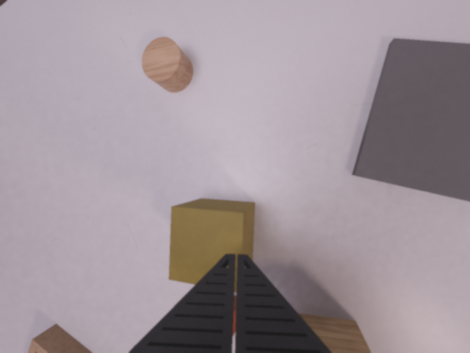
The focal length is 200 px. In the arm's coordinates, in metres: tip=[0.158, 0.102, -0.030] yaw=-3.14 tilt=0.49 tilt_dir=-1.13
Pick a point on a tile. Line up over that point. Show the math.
Tile: at (420, 119)
Spot straight below the gripper: (241, 247)
Error right in the picture ≈ 0.101 m
Error up in the picture ≈ 0.078 m
Picture right, in the arm's axes = (cos(yaw), sin(yaw)) = (cos(-3.14), sin(-3.14)) = (-1.000, -0.002)
Picture up, in the arm's axes = (-sin(yaw), cos(yaw)) = (0.002, -1.000)
Move = error right × picture right + error up × picture up = 0.101 × (-1.000, -0.002) + 0.078 × (0.002, -1.000) = (-0.101, -0.078) m
New position = tip + move = (0.158, 0.102) + (-0.101, -0.078) = (0.057, 0.024) m
Length of the move = √((-0.101)² + (-0.078)²) = 0.128 m
Lined up to begin with (within 0.02 m)? 0.128 ≥ 0.02, so no
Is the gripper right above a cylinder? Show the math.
Cylinder: at (167, 65)
Spot straight below the gripper: (241, 247)
Error right in the picture ≈ -0.066 m
Error up in the picture ≈ 0.119 m
Picture right, in the arm's axes = (cos(yaw), sin(yaw)) = (cos(-3.14), sin(-3.14)) = (-1.000, -0.002)
Picture up, in the arm's axes = (-sin(yaw), cos(yaw)) = (0.002, -1.000)
Move = error right × picture right + error up × picture up = -0.066 × (-1.000, -0.002) + 0.119 × (0.002, -1.000) = (0.066, -0.119) m
New position = tip + move = (0.158, 0.102) + (0.066, -0.119) = (0.224, -0.017) m
Length of the move = √(0.066² + (-0.119)²) = 0.136 m
Lined up (within 0.02 m)? 0.136 ≥ 0.02, so no
